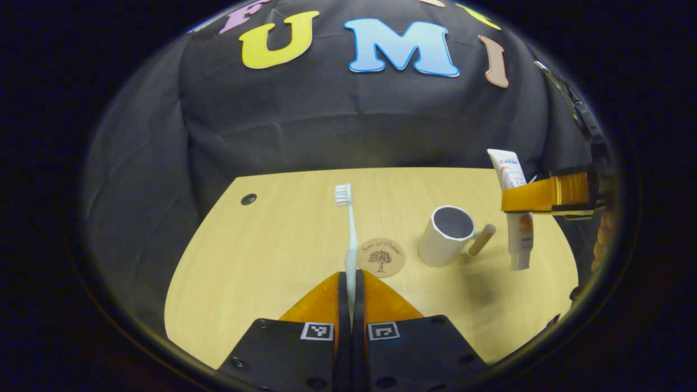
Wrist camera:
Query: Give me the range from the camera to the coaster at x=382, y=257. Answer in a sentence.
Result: From where the picture was taken, the coaster at x=382, y=257 is about 360 millimetres away.
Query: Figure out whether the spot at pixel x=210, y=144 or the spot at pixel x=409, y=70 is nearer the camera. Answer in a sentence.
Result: From the camera's viewpoint, the closer of the spot at pixel x=409, y=70 and the spot at pixel x=210, y=144 is the spot at pixel x=409, y=70.
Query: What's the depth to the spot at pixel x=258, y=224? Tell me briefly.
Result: The spot at pixel x=258, y=224 sits 470 millimetres from the camera.
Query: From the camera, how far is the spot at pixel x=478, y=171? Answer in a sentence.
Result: The spot at pixel x=478, y=171 lies at roughly 600 millimetres from the camera.
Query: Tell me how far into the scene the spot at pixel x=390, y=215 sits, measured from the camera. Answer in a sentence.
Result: The estimated depth of the spot at pixel x=390, y=215 from the camera is 466 millimetres.
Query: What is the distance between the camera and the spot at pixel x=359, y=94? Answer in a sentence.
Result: The distance from the camera to the spot at pixel x=359, y=94 is 546 millimetres.
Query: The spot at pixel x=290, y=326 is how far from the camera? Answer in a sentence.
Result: The spot at pixel x=290, y=326 has a depth from the camera of 59 millimetres.
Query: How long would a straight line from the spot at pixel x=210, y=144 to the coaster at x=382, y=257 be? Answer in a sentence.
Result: The estimated distance from the coaster at x=382, y=257 to the spot at pixel x=210, y=144 is 914 millimetres.
